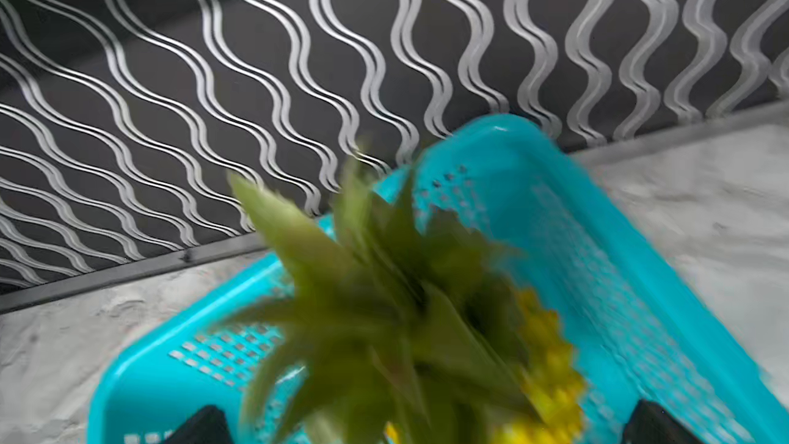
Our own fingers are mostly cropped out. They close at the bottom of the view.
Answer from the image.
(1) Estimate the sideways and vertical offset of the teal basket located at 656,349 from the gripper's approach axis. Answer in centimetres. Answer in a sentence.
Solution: Aligning the claw with the teal basket located at 656,349 in the gripper's frame takes 11.9 centimetres right and 8.1 centimetres down.
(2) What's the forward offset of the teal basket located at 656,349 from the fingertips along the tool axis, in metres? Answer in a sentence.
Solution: Depth-wise, along the approach, the teal basket located at 656,349 lies in front of the fingers by 0.103 metres.
